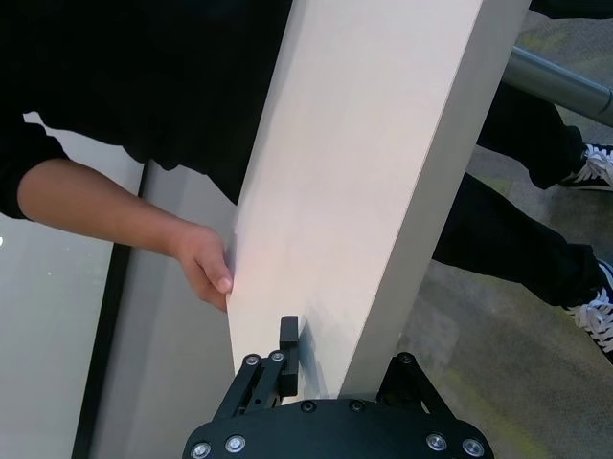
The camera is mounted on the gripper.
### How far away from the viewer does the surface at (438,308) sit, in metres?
Maybe 1.256 metres.

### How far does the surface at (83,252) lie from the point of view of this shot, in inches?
46.5 inches, roughly.

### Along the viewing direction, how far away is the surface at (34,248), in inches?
Maybe 44.7 inches.

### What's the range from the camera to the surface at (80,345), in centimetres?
About 124.6 centimetres.

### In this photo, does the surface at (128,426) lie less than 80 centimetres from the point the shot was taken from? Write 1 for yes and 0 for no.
0

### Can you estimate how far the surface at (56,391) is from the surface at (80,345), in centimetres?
Just about 18.5 centimetres.

